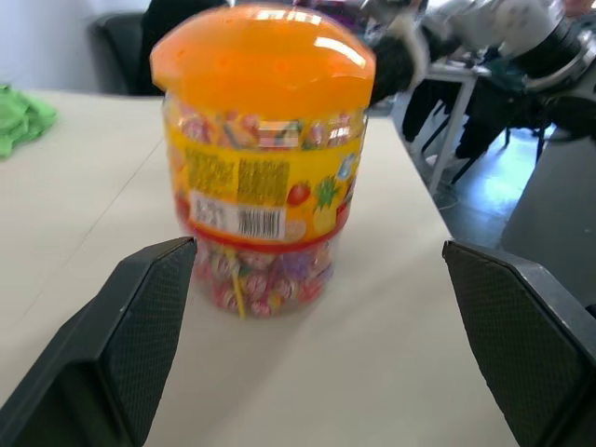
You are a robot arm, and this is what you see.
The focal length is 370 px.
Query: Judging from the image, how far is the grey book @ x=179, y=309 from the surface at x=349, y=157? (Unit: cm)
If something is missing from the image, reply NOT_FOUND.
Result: NOT_FOUND
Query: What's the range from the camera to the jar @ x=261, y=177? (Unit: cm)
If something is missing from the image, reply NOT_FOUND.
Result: ~20.9cm.
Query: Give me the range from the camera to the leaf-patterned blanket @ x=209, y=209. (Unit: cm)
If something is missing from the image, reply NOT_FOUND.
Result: NOT_FOUND
